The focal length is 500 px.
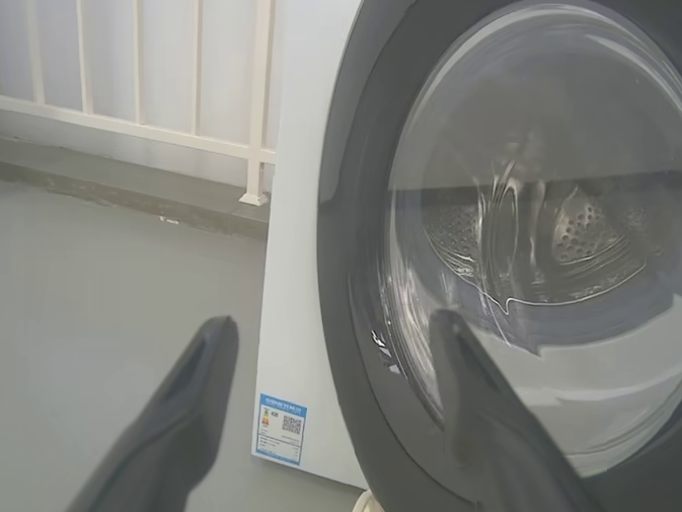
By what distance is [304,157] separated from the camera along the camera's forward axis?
1.703ft

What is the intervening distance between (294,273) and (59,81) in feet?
4.687

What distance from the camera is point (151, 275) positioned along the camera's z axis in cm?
120.5

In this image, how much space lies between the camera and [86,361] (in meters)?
0.875

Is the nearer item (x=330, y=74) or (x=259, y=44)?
(x=330, y=74)

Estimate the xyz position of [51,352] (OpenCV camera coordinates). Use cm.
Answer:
(-51.5, 17.3, 88.3)

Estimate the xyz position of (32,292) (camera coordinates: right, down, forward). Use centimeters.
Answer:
(-65.8, 8.0, 106.5)

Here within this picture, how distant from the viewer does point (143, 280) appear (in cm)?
117.0

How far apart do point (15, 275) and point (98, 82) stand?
2.370ft

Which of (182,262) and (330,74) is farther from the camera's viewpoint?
(182,262)

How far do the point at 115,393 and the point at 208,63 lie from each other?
1.031 meters

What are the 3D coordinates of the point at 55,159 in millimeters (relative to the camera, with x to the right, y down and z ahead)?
(-959, -323, 1689)

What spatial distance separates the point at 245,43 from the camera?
1422 millimetres

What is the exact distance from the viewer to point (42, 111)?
1634 mm

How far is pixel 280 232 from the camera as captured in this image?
556mm

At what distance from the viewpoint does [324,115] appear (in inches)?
19.47

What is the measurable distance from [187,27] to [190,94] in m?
0.184

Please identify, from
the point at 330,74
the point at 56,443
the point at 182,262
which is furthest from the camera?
the point at 182,262

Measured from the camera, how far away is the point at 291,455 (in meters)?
0.676

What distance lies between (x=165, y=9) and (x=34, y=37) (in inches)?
18.13

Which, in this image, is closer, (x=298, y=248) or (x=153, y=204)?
(x=298, y=248)

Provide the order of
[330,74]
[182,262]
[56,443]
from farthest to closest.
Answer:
[182,262]
[56,443]
[330,74]

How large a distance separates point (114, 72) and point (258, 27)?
493 mm
